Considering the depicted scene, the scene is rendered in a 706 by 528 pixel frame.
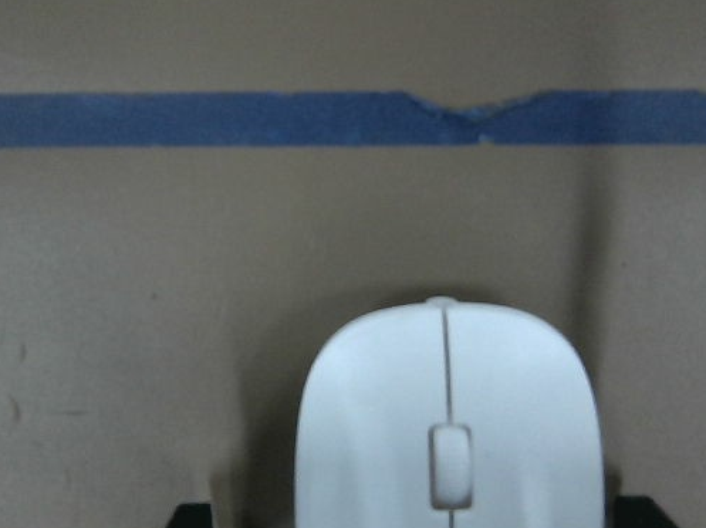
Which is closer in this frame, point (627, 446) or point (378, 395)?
point (378, 395)

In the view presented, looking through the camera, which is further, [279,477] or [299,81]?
[279,477]

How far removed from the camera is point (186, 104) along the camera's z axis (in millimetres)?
126

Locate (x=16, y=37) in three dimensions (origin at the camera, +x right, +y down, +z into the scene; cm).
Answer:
(-6.3, -4.2, 12.4)

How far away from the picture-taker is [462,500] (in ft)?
0.390

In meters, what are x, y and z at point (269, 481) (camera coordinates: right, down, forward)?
(-0.018, 0.048, 0.145)

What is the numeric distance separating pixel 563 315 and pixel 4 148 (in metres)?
0.115

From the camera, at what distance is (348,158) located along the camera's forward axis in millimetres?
127

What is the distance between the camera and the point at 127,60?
124 mm

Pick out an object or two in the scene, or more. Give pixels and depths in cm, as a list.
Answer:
- mouse [449, 474]: 11.9 cm

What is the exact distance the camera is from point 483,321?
4.76 inches

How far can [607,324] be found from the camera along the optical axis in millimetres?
134

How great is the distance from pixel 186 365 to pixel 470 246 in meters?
0.064

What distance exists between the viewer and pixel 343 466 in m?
0.120

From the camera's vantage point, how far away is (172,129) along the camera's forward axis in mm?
127

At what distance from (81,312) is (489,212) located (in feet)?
0.281
